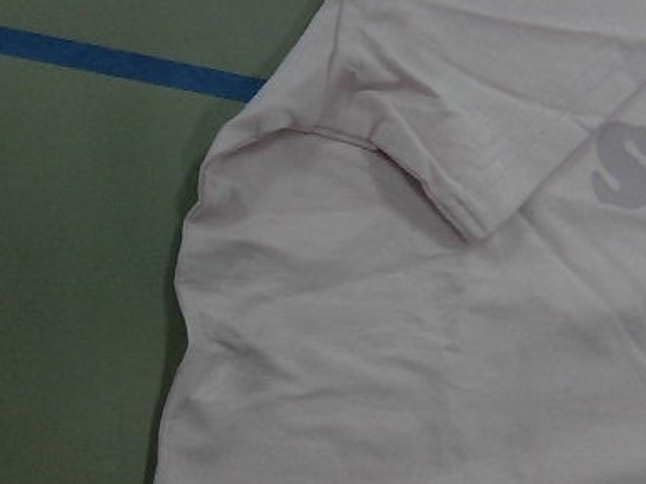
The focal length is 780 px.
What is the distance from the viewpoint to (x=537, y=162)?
0.296 meters

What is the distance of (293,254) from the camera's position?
27.5 centimetres

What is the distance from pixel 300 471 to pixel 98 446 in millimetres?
67

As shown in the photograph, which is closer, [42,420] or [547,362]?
[42,420]

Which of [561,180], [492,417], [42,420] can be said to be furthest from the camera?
[561,180]

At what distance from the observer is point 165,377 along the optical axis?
0.865 feet

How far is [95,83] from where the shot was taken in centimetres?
27.7

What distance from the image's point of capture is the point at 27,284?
0.262 meters

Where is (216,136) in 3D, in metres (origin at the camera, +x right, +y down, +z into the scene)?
(-0.038, -0.038, 0.280)

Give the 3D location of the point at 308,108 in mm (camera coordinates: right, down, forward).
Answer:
(-5, -48, 282)

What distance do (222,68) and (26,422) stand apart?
13.9cm

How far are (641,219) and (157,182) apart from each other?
183mm

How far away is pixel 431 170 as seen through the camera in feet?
0.941

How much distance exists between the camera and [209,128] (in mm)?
281

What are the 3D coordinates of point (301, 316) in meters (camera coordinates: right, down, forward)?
(-0.007, 0.026, 0.272)

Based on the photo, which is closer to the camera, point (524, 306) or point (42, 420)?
point (42, 420)

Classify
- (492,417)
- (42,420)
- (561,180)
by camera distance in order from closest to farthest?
(42,420) → (492,417) → (561,180)

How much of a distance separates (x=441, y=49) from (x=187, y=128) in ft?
0.330

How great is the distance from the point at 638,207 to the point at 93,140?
0.204m

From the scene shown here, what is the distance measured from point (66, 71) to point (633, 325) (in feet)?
0.740

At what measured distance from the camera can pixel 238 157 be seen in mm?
277

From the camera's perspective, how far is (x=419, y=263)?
28.1 centimetres
